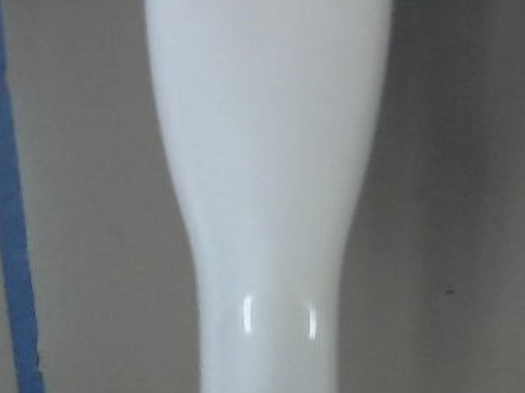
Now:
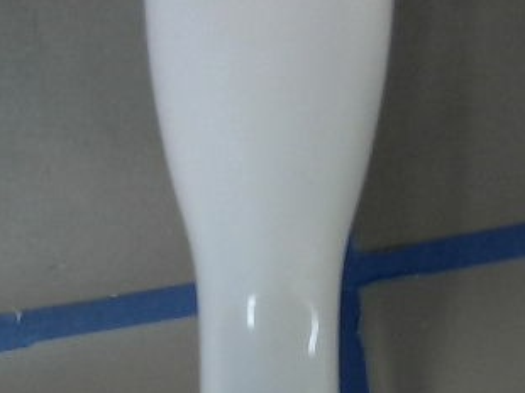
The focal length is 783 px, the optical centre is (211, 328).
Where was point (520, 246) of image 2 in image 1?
out of view
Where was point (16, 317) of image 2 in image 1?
out of view
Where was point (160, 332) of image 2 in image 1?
out of view
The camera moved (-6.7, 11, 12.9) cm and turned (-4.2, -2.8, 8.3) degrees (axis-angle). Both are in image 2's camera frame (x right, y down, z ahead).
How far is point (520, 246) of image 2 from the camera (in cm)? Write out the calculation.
Same point in image 1: out of view, so can't triangulate
Depth ≈ 20.9 cm
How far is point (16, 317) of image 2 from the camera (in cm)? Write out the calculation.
Same point in image 1: out of view, so can't triangulate
Depth ≈ 21.4 cm
